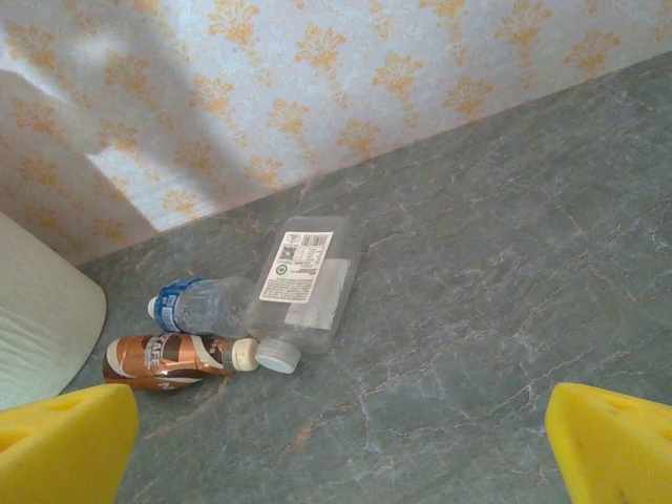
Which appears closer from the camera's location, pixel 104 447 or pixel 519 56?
pixel 104 447

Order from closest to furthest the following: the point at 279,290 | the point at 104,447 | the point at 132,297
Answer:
the point at 104,447 < the point at 279,290 < the point at 132,297

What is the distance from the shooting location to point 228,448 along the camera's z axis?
38.4 cm

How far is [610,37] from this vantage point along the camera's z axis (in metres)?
0.45

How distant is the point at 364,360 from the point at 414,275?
100 millimetres

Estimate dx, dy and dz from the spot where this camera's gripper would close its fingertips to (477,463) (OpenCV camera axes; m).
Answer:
(0.101, 0.124, 0.208)

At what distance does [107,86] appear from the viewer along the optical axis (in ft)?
1.56

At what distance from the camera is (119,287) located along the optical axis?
0.61 meters

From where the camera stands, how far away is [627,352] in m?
0.31

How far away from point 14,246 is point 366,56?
469 millimetres

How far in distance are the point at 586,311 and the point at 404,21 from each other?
338 millimetres

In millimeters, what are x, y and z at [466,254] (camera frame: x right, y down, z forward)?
(127, 6, 411)

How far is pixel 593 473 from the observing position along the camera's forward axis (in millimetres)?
78

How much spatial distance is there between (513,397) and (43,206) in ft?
2.21

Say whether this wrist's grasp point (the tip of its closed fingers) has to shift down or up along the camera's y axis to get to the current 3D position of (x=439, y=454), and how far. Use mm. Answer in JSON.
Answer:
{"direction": "down", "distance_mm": 123}

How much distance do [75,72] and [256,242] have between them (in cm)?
28.3

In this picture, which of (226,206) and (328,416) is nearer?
(328,416)

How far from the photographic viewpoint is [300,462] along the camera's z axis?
1.153 feet

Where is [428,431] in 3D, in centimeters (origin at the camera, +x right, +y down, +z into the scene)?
(7.1, 14.6, 32.7)

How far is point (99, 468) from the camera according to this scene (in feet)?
0.27

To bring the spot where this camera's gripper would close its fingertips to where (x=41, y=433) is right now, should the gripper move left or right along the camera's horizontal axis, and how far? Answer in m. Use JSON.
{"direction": "left", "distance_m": 0.050}

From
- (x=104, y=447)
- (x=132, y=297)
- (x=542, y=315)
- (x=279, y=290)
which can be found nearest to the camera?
(x=104, y=447)

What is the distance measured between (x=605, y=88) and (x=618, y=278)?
259 mm

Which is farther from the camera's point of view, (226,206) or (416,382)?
(226,206)

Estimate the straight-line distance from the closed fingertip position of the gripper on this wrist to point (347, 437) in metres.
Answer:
0.28

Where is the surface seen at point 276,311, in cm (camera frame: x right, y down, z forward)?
(-6.1, 6.0, 39.3)

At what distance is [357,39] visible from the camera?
44.7 cm
